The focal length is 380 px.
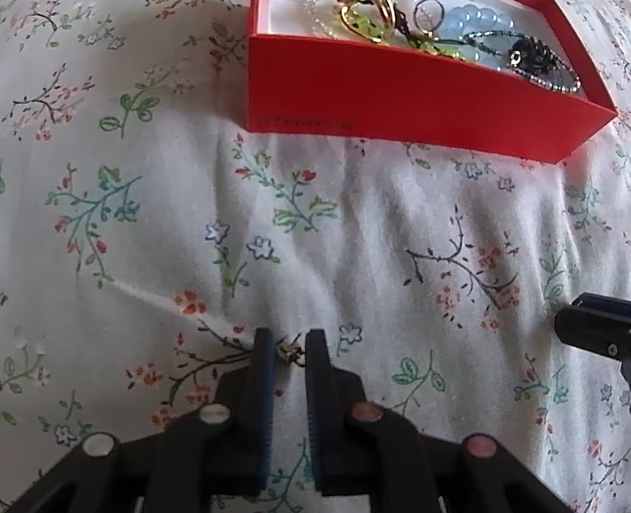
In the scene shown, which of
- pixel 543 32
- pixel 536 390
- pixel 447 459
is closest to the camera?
pixel 447 459

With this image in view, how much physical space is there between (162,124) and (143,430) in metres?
0.123

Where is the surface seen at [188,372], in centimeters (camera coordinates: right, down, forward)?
(-4.4, 4.1, 12.2)

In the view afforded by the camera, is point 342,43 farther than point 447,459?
Yes

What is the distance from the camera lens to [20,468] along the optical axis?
9.8 centimetres

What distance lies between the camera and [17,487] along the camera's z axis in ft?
0.311

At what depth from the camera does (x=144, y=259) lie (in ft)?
0.429

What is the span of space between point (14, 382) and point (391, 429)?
0.142 m

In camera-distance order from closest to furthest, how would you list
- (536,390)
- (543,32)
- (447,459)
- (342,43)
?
(447,459)
(342,43)
(536,390)
(543,32)

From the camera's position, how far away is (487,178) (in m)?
0.167

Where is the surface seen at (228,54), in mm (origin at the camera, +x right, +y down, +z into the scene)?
(-41, -99, 162)

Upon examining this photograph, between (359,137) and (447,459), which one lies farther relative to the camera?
(359,137)

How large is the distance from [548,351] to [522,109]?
0.110 meters

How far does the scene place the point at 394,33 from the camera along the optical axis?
0.139 metres

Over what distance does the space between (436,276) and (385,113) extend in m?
0.071

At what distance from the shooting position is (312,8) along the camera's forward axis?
14.0 cm

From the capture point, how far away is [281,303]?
0.445 ft

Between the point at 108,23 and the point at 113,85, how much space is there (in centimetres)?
5.6

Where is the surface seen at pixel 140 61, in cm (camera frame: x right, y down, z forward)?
(-8.6, -9.7, 15.4)

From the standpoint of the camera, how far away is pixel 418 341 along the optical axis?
143 mm

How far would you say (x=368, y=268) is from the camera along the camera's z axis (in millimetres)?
148

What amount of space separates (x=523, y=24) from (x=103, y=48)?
0.770 feet
